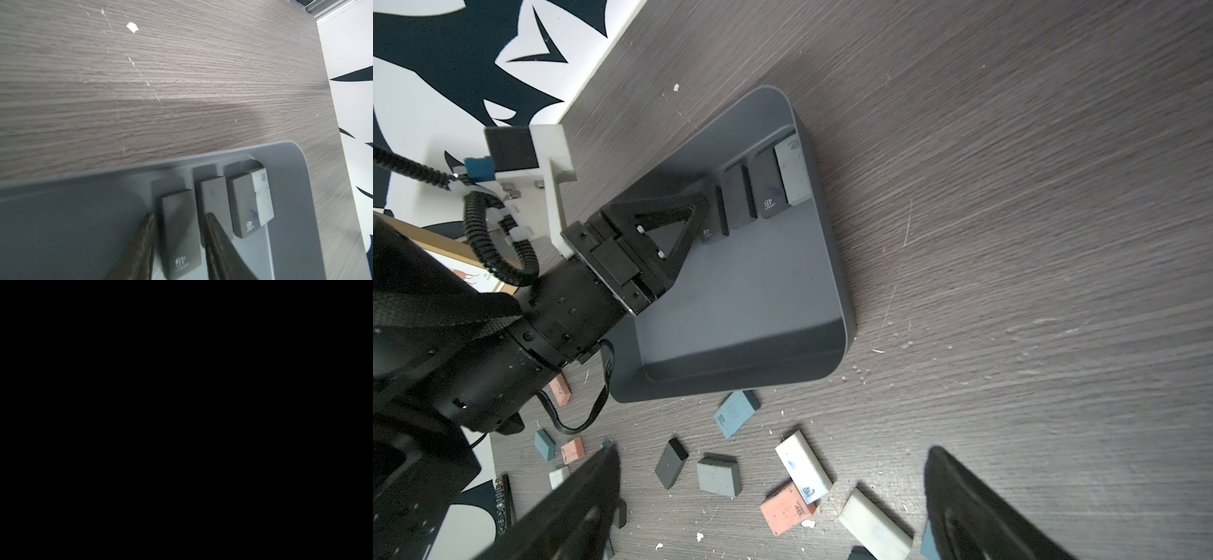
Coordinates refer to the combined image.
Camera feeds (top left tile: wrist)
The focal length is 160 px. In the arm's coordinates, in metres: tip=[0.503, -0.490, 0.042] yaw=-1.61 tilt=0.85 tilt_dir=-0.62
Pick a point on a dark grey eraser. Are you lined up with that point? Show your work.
Dark grey eraser: pixel (179, 233)
Going straight down, the gripper lands at: (176, 223)
Error right in the picture ≈ 0.000 m
Error up in the picture ≈ -0.005 m
Picture right, in the arm's axes = (cos(yaw), sin(yaw)) = (cos(-1.61), sin(-1.61)) = (-0.039, -0.999)
Picture up, in the arm's axes = (-sin(yaw), cos(yaw)) = (0.999, -0.039)
Move = error right × picture right + error up × picture up = 0.000 × (-0.039, -0.999) + (-0.005) × (0.999, -0.039) = (-0.005, 0.000) m
Goal = tip + move = (0.503, -0.490) + (-0.005, 0.000) = (0.498, -0.490) m
Distance to move = √((-0.005)² + 0.000²) = 0.005 m
Lined up (within 0.02 m)? 0.005 < 0.02, so yes
